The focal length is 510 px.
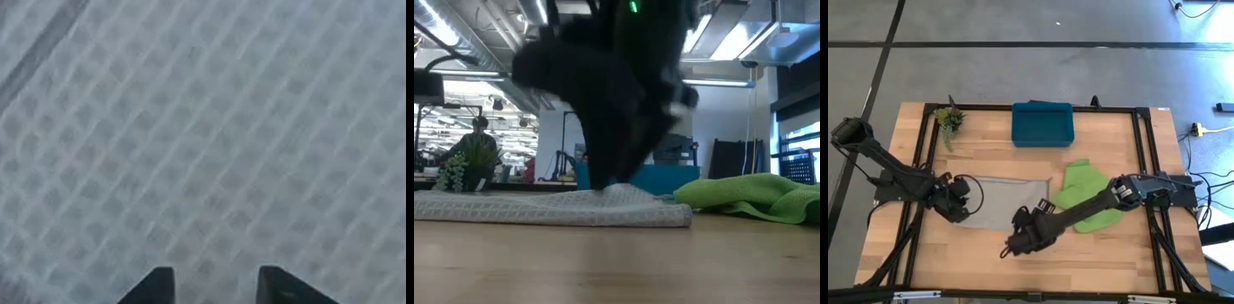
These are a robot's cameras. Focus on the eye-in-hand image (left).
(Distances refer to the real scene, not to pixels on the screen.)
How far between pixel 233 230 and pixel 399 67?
6.3 cm

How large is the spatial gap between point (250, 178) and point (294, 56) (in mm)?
36

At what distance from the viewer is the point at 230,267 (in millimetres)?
127

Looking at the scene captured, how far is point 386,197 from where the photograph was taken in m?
0.134

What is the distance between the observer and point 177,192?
0.431ft

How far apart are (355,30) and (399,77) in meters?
0.017

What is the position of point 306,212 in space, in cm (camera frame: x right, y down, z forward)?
(2.7, 1.6, 13.2)

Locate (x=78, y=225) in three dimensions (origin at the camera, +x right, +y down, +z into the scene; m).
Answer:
(-0.032, 0.019, 0.128)

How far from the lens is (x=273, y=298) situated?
8.6 centimetres

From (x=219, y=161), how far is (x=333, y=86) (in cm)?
3.7

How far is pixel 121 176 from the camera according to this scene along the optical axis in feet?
0.431

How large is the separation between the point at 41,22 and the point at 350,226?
99mm

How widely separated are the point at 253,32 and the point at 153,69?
0.029m

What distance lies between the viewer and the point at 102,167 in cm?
13.2

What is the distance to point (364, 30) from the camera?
145 millimetres

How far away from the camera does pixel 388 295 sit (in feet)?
0.419

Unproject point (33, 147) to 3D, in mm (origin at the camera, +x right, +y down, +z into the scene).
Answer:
(-45, -1, 132)

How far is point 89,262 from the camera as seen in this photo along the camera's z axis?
0.412 ft
